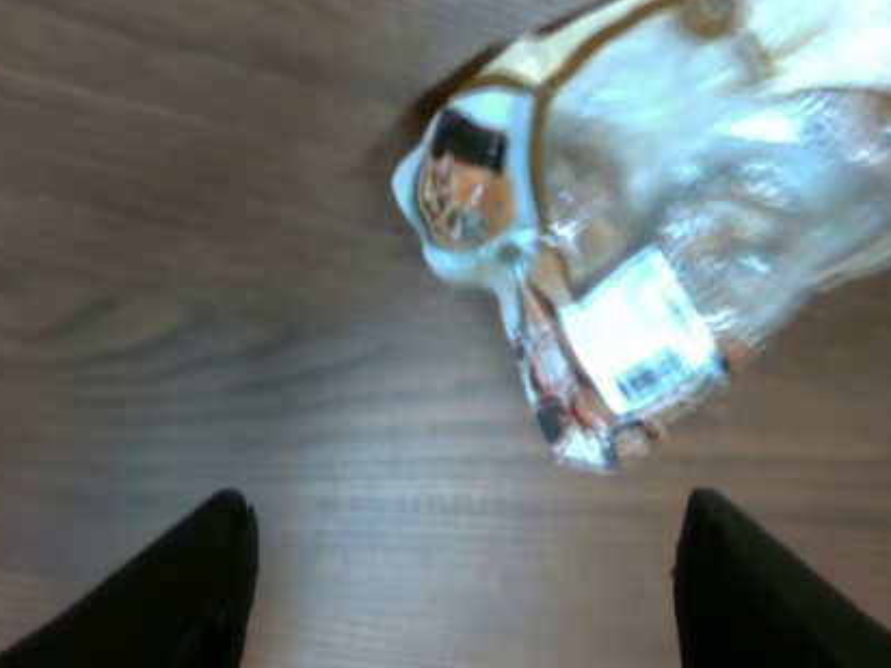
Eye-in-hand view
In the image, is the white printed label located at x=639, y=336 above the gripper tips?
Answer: Yes.
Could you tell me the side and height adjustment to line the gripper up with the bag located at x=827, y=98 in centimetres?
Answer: It needs 11.2 centimeters to the right and 2.9 centimeters up.
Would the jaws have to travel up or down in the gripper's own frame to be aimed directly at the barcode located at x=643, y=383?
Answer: In the end effector's frame, the vertical direction toward the barcode located at x=643, y=383 is down.
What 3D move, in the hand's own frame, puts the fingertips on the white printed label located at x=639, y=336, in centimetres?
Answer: In the end effector's frame, the offset from the fingertips to the white printed label located at x=639, y=336 is 5.7 centimeters to the right, 3.7 centimeters down and 11.4 centimeters forward.
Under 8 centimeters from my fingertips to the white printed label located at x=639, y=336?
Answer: no
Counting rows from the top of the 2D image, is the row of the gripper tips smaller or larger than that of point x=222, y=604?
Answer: The row number is smaller for the gripper tips.
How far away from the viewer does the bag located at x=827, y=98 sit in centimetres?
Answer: I'd say 20.9 centimeters.
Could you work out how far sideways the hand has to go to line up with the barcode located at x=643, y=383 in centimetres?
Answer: About 5.9 centimeters to the right, I think.
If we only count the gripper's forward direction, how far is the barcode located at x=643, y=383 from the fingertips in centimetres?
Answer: Looks like 11.1 centimeters.
